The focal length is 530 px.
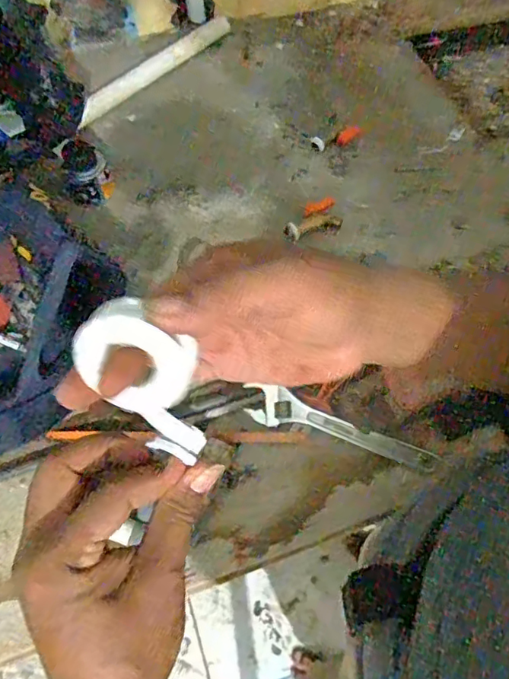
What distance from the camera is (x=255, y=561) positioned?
0.608 metres

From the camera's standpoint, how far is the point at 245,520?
622 millimetres

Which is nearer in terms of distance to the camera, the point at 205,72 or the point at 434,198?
the point at 434,198

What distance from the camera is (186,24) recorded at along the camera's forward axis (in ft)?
3.093

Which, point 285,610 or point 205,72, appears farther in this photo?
point 285,610

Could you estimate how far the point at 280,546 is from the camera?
619 mm

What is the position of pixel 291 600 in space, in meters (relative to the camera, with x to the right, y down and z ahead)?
(0.087, 0.587, 1.228)

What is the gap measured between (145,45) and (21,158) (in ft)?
1.348

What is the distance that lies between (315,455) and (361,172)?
43.7 centimetres

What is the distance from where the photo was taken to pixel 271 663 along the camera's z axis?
1.197m

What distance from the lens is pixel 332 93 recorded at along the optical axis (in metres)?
0.951

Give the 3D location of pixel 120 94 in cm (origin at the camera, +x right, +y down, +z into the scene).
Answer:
(-21.6, -39.6, 84.0)

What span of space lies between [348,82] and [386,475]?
28.48 inches

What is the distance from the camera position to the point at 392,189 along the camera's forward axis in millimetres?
794

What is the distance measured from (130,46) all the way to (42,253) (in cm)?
48.5

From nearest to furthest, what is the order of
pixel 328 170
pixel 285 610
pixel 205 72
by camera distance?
pixel 328 170, pixel 205 72, pixel 285 610

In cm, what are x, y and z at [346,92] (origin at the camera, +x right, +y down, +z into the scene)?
(18.1, -48.4, 99.4)

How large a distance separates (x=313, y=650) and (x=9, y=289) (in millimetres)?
1011

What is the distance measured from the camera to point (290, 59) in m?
0.929

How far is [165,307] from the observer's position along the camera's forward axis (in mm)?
229

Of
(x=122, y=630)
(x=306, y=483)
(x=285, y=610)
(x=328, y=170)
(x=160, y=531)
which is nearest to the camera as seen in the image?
(x=122, y=630)

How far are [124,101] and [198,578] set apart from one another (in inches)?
27.98
